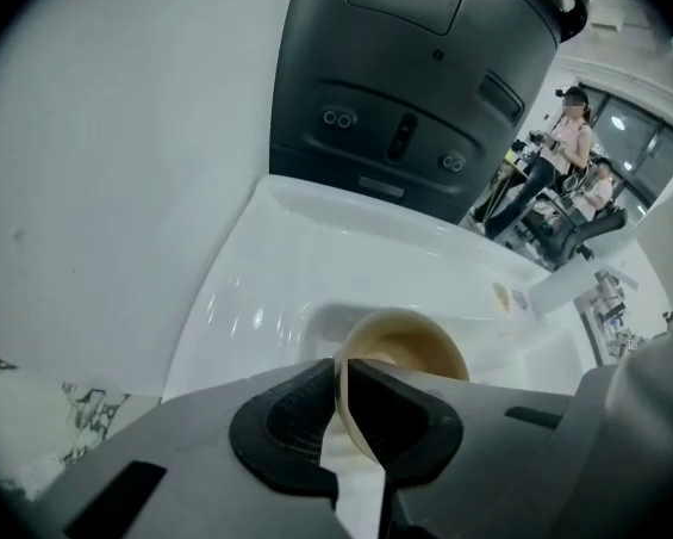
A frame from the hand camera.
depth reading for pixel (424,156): 30 cm
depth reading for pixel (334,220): 16 cm
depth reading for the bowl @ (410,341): 14 cm
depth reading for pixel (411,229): 18 cm
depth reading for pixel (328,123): 27 cm
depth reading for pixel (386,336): 14 cm
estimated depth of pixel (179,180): 7 cm
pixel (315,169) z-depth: 34 cm
